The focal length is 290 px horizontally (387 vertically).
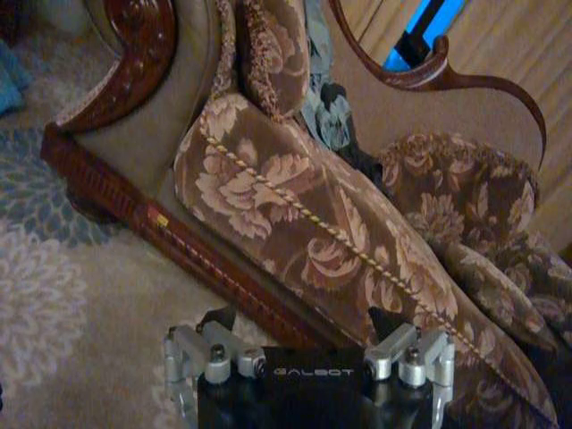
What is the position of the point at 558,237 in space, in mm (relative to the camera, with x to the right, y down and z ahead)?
(2300, 129, 2474)

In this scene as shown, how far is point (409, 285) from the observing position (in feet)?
2.443

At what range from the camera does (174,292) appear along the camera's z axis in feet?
2.792

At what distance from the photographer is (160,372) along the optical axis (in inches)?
27.29

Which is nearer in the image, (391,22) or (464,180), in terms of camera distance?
(464,180)

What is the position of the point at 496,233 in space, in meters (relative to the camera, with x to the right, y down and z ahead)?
(0.979, 0.058, 1.367)

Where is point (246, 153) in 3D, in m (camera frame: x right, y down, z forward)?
(-0.097, -0.107, 0.642)

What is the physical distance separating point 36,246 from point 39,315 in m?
0.148

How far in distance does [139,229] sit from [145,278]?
0.112 metres

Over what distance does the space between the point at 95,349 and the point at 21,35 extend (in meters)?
0.942

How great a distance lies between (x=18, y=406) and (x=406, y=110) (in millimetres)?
1576

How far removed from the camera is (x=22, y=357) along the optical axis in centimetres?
55.0

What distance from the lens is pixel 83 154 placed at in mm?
717

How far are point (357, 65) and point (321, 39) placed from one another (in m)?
0.247

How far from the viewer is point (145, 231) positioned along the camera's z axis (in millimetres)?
782

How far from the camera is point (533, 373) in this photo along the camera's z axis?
92.3 centimetres

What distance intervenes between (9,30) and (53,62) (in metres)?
0.122

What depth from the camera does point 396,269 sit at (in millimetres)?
738

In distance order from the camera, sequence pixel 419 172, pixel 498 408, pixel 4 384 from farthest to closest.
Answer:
pixel 419 172, pixel 498 408, pixel 4 384

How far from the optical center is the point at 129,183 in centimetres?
74.2

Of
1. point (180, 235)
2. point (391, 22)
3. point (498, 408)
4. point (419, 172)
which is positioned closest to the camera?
point (180, 235)

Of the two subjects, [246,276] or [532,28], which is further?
[532,28]

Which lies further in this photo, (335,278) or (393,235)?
(393,235)
